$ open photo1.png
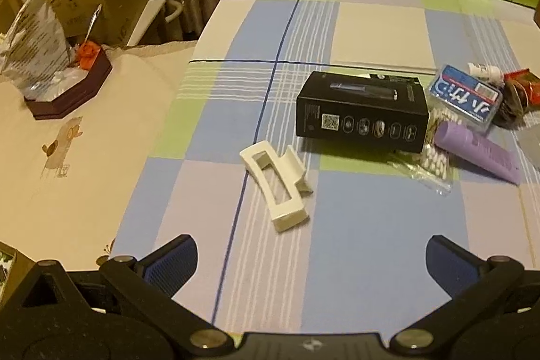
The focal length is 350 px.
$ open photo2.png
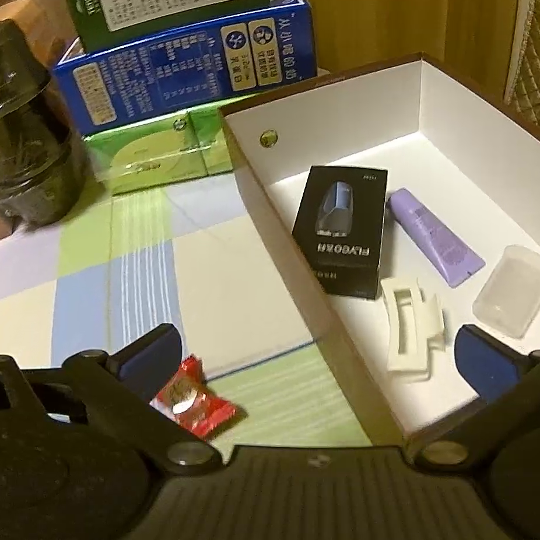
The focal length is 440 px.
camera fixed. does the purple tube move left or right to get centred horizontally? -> Left.
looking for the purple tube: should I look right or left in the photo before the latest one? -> Right.
